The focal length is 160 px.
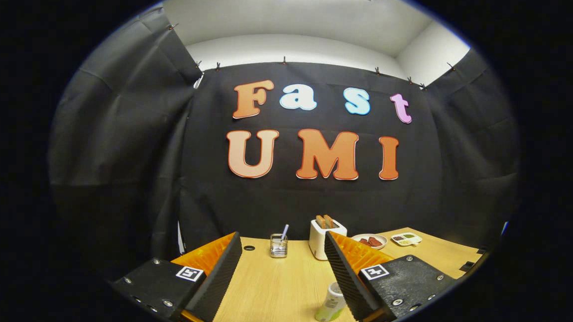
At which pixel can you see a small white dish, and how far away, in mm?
[406,239], 599 mm

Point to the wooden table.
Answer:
(279, 290)

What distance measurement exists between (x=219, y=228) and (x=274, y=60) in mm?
1462

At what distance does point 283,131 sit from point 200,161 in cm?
53.4

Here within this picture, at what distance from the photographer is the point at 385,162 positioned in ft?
2.993

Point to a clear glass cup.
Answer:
(278, 245)

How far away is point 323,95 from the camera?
3.260 feet

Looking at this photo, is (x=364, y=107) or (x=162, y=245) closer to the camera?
(x=162, y=245)

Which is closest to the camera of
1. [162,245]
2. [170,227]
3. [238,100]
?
[162,245]

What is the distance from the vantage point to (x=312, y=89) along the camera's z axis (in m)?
1.004

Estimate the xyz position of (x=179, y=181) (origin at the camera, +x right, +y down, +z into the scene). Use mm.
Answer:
(-640, 134, 820)

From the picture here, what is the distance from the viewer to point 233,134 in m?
0.917

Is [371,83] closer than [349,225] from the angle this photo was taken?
No

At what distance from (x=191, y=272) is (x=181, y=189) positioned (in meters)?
0.961

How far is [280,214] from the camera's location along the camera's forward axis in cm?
83.4

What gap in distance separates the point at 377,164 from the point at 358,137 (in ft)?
0.747

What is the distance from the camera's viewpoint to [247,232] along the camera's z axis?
2.686ft

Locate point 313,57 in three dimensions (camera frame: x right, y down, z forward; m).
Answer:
(0.235, -1.020, 1.124)

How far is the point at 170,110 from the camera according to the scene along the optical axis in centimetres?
72.6

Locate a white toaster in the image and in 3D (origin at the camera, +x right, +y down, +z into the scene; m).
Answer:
(319, 236), at (0.130, 0.330, 0.557)

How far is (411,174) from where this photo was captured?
907 mm
